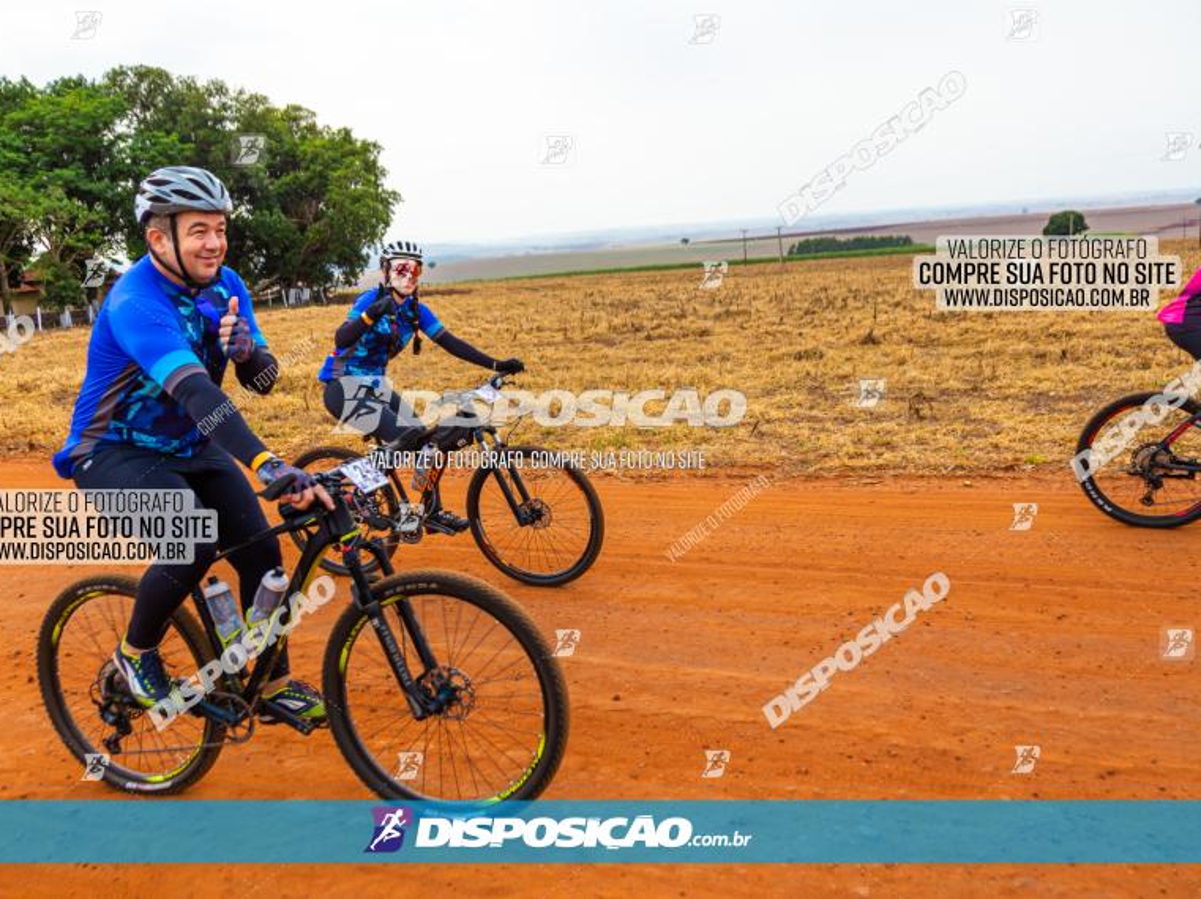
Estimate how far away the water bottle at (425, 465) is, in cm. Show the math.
Opposite edges: (431, 444), (420, 491)
Physical size ≈ 35.8 cm
Size in pixels = √((431 − 420)² + (491 − 444)²) = 48 px
Focal length ≈ 860 px
Depth = focal length × physical size ÷ size in pixels = 860 × 35.8 ÷ 48 = 641.4 cm
